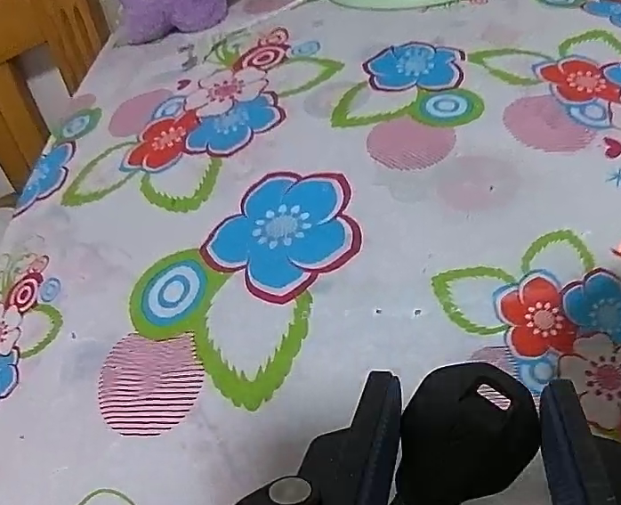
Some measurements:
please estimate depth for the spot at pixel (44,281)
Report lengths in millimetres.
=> 309
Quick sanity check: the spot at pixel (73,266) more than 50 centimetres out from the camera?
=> No
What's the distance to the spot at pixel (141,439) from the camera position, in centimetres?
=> 22.1
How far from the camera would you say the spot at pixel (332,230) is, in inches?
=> 11.0
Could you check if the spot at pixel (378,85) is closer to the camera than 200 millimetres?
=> No
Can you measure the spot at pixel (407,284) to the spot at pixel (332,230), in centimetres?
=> 5.5
